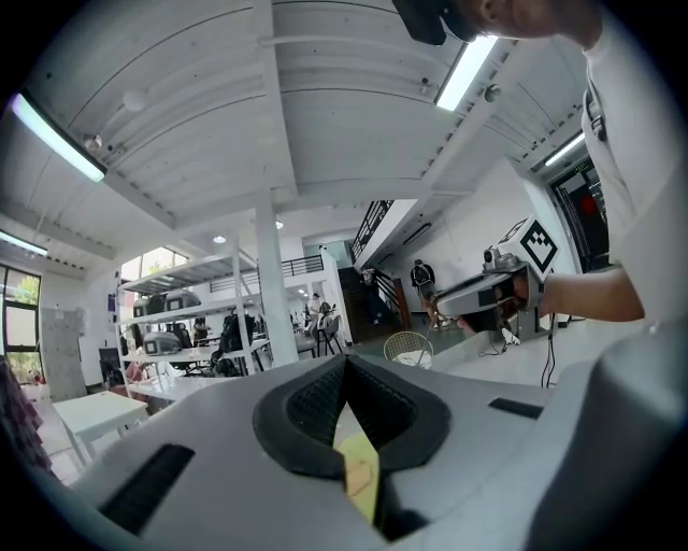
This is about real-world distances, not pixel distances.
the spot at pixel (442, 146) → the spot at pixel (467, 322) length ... 2.6 meters.
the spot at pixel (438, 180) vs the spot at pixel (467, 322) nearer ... The spot at pixel (467, 322).
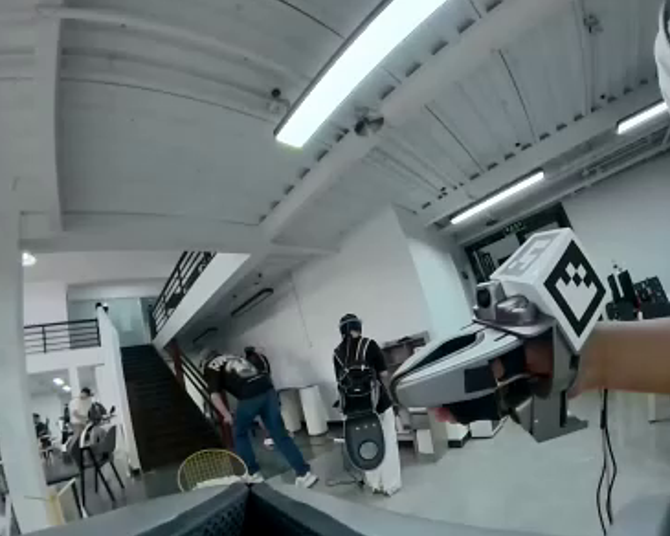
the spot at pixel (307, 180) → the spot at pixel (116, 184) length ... 1.6 meters.
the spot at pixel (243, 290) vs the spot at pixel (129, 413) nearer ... The spot at pixel (129, 413).
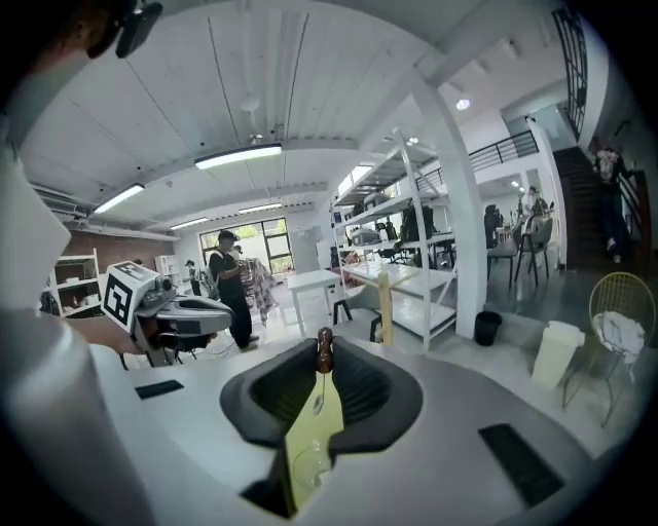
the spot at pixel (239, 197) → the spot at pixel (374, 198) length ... 3.4 meters.
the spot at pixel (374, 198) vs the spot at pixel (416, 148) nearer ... The spot at pixel (416, 148).
